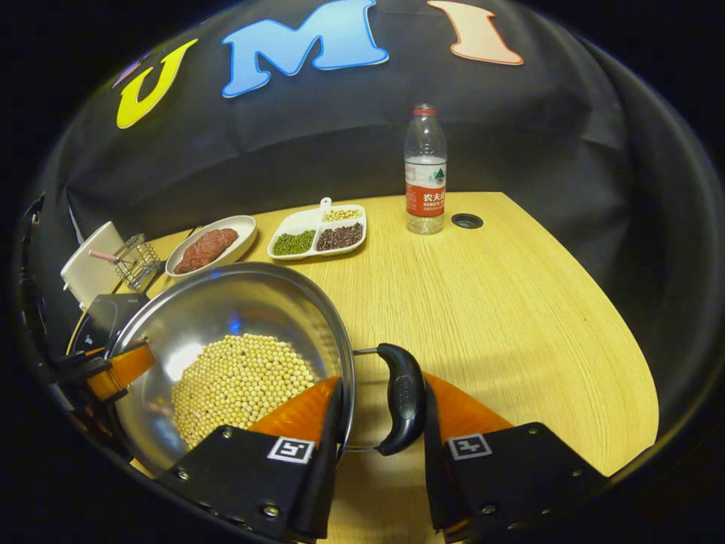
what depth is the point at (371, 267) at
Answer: 0.321 metres
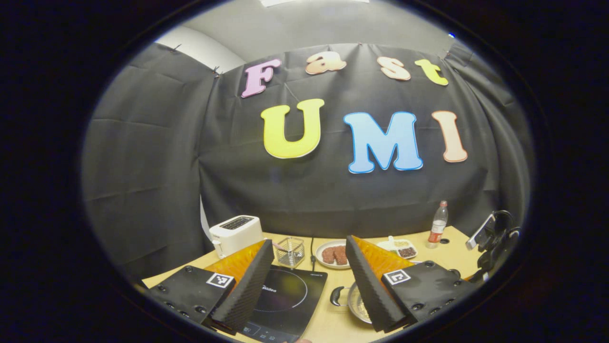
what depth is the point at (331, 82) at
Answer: 0.690 metres
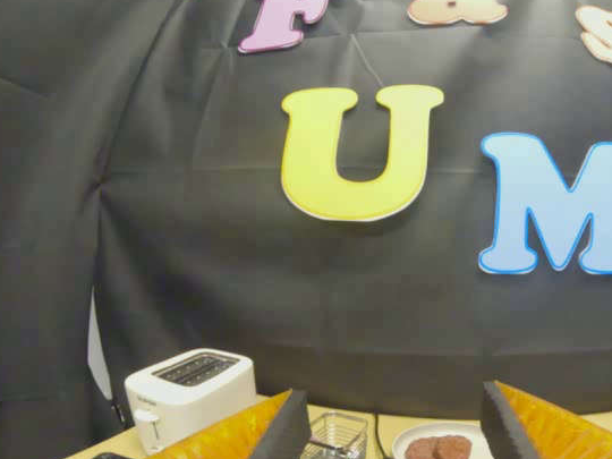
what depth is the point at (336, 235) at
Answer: 0.717 metres
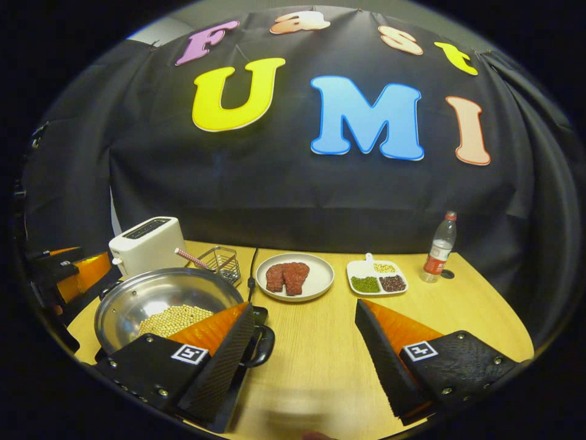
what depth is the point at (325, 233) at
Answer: 0.629 metres
